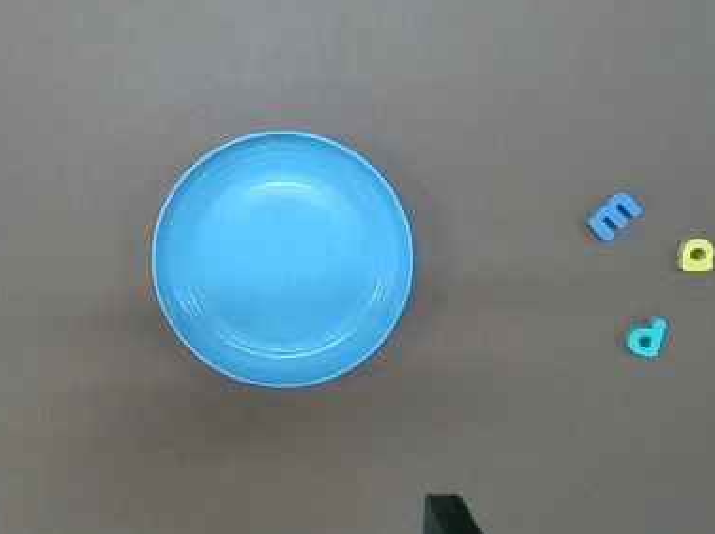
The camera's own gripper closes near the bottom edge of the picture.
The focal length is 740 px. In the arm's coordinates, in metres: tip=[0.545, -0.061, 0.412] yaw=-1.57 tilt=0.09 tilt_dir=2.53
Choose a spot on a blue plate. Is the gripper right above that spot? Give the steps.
Blue plate: pixel (281, 239)
Where the gripper would land: (270, 228)
Offset right in the image ~ 0.009 m
Offset up in the image ~ -0.009 m
Image right, in the arm's axes = (cos(yaw), sin(yaw)) = (cos(-1.57), sin(-1.57)) = (0.001, -1.000)
Image up, in the arm's axes = (-sin(yaw), cos(yaw)) = (1.000, 0.001)
Move = offset right * image right + offset up * image up = 0.009 * (0.001, -1.000) + (-0.009) * (1.000, 0.001) = (-0.009, -0.009) m
New position = tip + move = (0.545, -0.061) + (-0.009, -0.009) = (0.536, -0.070) m
Distance to move = sqrt((-0.009)**2 + (-0.009)**2) = 0.013 m
Lined up (within 0.02 m)? 0.013 < 0.02, so yes
